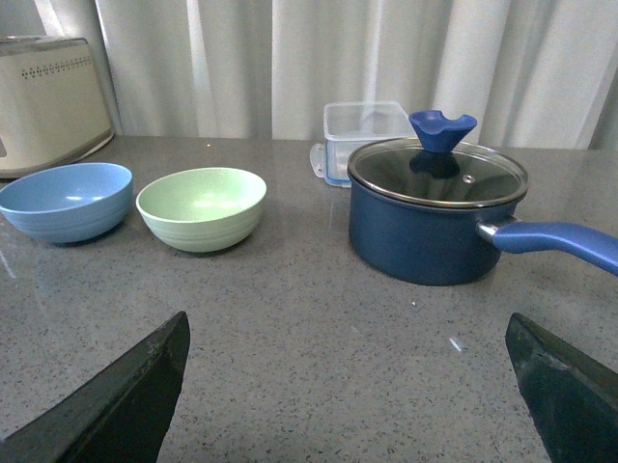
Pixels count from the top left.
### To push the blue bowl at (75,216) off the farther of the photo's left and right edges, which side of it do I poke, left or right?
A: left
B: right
A: left

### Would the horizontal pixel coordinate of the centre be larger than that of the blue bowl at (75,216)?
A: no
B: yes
B: yes

